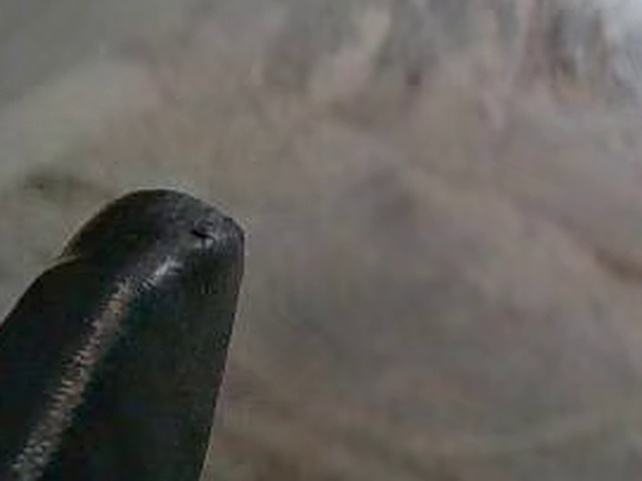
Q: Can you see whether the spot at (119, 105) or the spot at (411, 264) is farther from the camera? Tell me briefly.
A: the spot at (119, 105)
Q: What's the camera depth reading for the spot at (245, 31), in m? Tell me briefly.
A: Roughly 1.214 m.
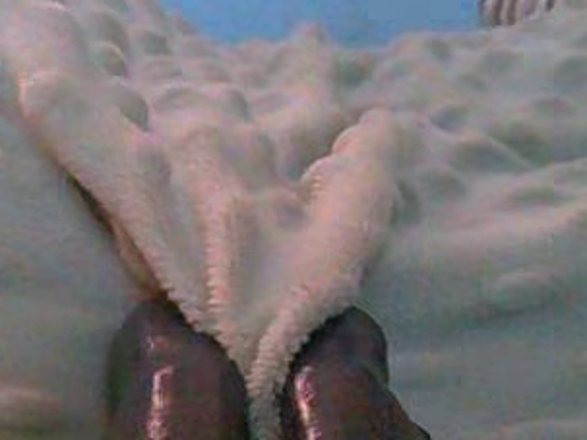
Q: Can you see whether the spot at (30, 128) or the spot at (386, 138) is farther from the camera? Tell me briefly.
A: the spot at (386, 138)
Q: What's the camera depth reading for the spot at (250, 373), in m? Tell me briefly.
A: Roughly 0.079 m.
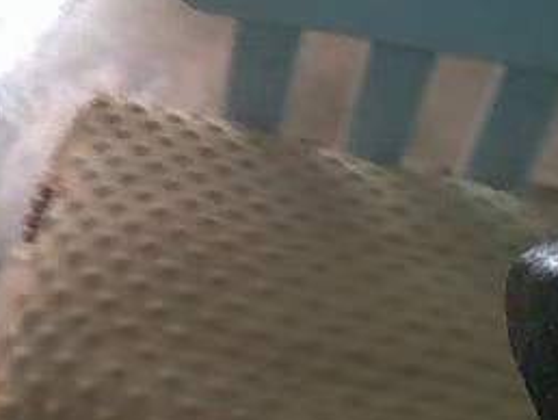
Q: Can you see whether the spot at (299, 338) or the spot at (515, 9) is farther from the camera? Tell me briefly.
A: the spot at (515, 9)
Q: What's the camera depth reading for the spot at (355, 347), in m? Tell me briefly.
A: Roughly 0.484 m.
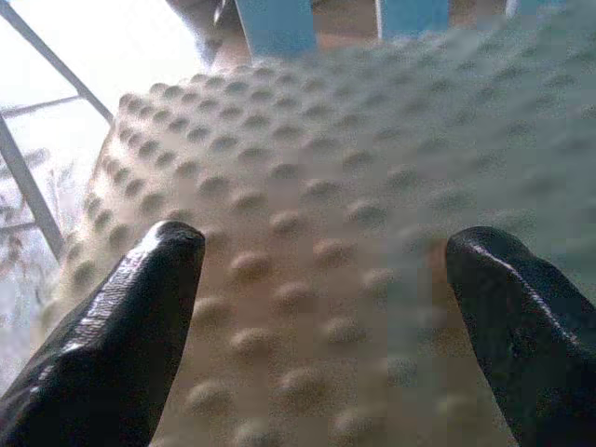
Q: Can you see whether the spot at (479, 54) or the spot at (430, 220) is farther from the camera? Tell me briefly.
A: the spot at (479, 54)
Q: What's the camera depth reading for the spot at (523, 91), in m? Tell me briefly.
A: Roughly 0.144 m.
